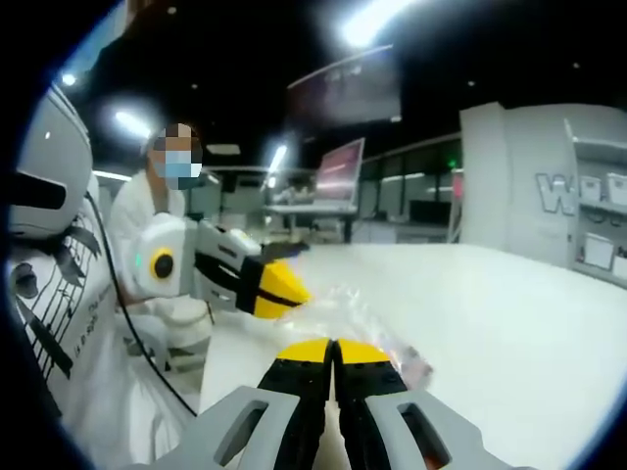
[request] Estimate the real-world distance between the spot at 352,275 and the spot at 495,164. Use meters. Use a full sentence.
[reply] The real-world distance between the spot at 352,275 and the spot at 495,164 is approximately 3.042 m.
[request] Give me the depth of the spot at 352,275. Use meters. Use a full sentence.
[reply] The spot at 352,275 is at a depth of 0.401 m.
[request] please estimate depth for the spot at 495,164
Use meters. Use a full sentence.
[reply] The spot at 495,164 is at a depth of 2.007 m.
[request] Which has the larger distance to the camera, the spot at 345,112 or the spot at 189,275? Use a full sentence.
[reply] Of the two, the spot at 345,112 and the spot at 189,275, the farther is the spot at 345,112.
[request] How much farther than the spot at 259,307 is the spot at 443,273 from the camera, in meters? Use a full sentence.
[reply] Measured from the camera, the spot at 443,273 sits behind the spot at 259,307 by 0.261 m.
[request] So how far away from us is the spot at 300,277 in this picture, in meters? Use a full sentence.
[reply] From where the picture was taken, the spot at 300,277 is about 0.370 m away.
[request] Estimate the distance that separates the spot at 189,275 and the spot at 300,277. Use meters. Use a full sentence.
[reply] The straight-line distance between the spot at 189,275 and the spot at 300,277 is 0.225 m.
